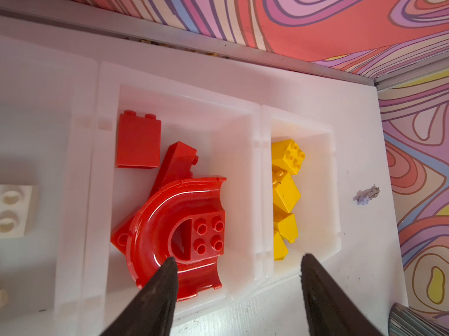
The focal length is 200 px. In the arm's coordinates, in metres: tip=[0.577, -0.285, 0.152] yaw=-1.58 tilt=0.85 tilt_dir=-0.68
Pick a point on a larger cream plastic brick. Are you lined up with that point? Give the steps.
Larger cream plastic brick: pixel (10, 202)
Going straight down, the gripper lands at: (175, 234)
Error right in the picture ≈ -0.102 m
Error up in the picture ≈ 0.028 m
Picture right, in the arm's axes = (cos(yaw), sin(yaw)) = (cos(-1.58), sin(-1.58)) = (-0.009, -1.000)
Picture up, in the arm's axes = (-sin(yaw), cos(yaw)) = (1.000, -0.009)
Move = error right × picture right + error up × picture up = -0.102 × (-0.009, -1.000) + 0.028 × (1.000, -0.009) = (0.029, 0.102) m
Goal = tip + move = (0.577, -0.285) + (0.029, 0.102) = (0.606, -0.183) m
Distance to move = √(0.029² + 0.102²) = 0.106 m
Lined up (within 0.02 m)? 0.106 ≥ 0.02, so no
